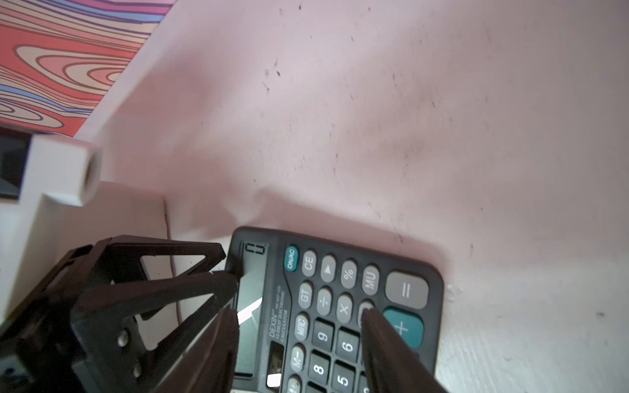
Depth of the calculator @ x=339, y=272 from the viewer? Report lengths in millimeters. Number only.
157
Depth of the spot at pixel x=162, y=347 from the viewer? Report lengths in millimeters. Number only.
144
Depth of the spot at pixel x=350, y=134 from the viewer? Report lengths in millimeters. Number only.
170
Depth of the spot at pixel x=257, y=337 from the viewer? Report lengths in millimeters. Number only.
179
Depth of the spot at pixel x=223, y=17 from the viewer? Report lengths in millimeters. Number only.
251
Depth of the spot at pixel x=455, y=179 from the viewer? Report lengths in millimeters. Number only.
135
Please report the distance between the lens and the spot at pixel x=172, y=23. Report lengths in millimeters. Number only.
308
